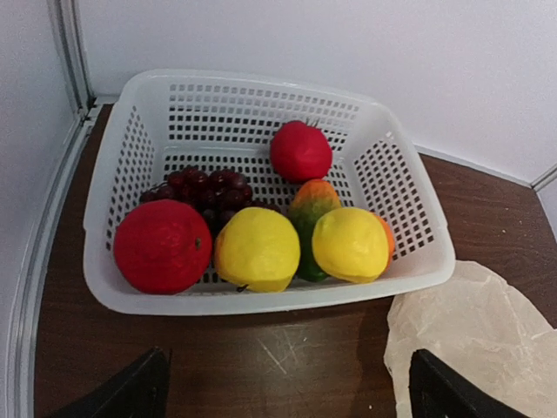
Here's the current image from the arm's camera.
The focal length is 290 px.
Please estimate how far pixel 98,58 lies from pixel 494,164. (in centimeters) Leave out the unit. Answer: 88
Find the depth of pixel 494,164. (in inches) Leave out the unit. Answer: 24
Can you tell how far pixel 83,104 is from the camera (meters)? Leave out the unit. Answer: 0.38
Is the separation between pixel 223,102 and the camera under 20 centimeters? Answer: no
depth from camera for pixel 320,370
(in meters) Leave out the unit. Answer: 0.29
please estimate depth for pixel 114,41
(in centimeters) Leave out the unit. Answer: 31
